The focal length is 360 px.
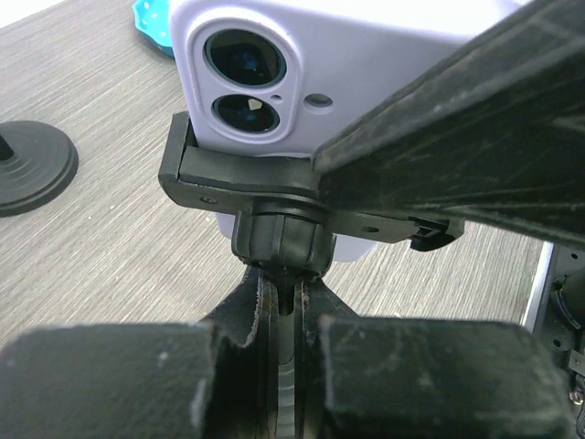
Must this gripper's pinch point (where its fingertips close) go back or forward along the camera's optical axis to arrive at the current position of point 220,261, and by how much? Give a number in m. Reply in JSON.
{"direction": "forward", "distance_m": 0.168}

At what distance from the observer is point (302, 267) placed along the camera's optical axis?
0.097 m

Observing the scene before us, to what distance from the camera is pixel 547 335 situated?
0.302m

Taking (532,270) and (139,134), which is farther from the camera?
(139,134)

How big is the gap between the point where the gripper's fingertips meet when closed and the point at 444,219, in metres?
0.067

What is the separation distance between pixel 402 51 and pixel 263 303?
0.065 meters

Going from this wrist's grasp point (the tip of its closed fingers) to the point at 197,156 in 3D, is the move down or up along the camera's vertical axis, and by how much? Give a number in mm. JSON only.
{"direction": "up", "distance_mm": 35}

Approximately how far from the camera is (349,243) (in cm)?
14.1

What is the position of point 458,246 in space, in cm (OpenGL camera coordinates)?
(16.2, -2.4, -35.0)

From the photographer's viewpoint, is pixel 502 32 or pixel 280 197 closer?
pixel 502 32

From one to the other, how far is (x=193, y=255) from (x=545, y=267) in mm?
337

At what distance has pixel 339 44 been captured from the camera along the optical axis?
62 mm

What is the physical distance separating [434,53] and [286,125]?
34mm

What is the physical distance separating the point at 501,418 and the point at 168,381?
28mm

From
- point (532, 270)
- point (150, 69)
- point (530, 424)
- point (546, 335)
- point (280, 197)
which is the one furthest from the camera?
point (150, 69)

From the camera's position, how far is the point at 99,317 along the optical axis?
0.281 m

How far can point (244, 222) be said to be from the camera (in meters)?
0.101

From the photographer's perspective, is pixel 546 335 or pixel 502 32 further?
pixel 546 335

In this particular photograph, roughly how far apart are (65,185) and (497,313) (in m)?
0.416

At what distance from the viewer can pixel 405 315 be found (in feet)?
1.004

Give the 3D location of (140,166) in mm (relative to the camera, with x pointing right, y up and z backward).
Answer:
(-156, 56, -364)

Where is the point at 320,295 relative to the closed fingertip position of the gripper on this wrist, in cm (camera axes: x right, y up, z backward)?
(1.1, -0.2, 5.0)

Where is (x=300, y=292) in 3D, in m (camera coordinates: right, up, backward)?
(0.002, -0.020, -0.103)

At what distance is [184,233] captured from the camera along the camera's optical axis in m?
0.328

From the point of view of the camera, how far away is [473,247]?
35.1 cm

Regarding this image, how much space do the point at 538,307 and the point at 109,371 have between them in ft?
1.250

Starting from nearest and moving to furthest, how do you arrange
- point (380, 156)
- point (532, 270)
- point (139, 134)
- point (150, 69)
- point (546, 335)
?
point (380, 156) < point (546, 335) < point (532, 270) < point (139, 134) < point (150, 69)
